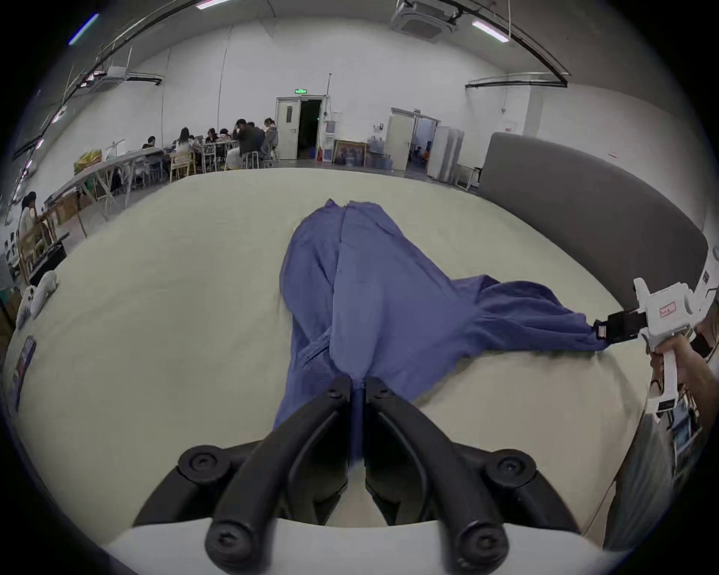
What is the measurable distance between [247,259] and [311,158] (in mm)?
7437

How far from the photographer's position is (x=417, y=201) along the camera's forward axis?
2.291 ft

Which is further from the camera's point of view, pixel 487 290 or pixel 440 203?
pixel 440 203

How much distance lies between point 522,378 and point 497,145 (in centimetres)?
150.6

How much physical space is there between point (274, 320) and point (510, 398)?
0.257 metres

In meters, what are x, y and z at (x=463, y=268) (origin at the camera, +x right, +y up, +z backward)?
(0.184, 0.035, -0.350)

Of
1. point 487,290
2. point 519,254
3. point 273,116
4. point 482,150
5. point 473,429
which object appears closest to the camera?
point 473,429

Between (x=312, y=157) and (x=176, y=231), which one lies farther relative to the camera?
(x=312, y=157)

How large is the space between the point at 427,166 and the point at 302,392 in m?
8.141

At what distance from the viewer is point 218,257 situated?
285 mm

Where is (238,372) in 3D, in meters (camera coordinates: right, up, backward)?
(-0.105, -0.073, -0.157)

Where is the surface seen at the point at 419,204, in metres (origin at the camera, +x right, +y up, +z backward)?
(0.201, 0.281, -0.664)

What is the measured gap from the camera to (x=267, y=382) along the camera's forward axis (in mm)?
155

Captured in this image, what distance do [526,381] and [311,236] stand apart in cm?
36.0

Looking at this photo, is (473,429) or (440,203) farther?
(440,203)

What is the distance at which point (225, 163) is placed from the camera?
11.094ft

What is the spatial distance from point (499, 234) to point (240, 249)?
2.329 feet

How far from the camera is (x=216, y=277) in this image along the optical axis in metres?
0.247

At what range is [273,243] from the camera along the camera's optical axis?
0.333 meters

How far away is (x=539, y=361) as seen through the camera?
7.61 inches

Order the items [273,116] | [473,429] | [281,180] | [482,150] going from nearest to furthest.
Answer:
1. [473,429]
2. [281,180]
3. [273,116]
4. [482,150]

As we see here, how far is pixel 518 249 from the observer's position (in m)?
0.509

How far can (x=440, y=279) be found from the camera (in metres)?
0.267
